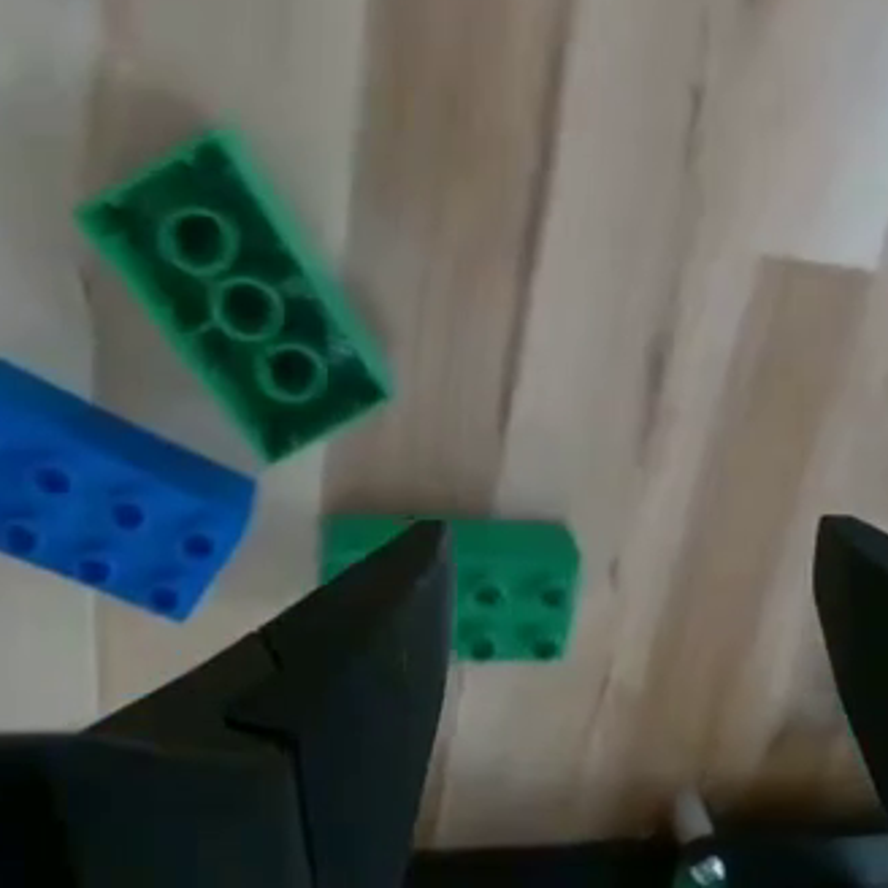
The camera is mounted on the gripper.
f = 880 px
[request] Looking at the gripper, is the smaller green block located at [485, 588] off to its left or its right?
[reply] left
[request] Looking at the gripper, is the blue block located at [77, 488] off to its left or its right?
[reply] left
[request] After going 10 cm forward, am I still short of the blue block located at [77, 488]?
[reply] nope
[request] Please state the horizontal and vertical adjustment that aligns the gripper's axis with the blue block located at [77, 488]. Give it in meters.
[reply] 0.114 left; 0.027 down
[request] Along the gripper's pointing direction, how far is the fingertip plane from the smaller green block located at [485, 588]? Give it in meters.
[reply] 0.094
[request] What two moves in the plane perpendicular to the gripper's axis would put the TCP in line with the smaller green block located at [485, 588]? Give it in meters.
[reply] 0.030 left; 0.066 down
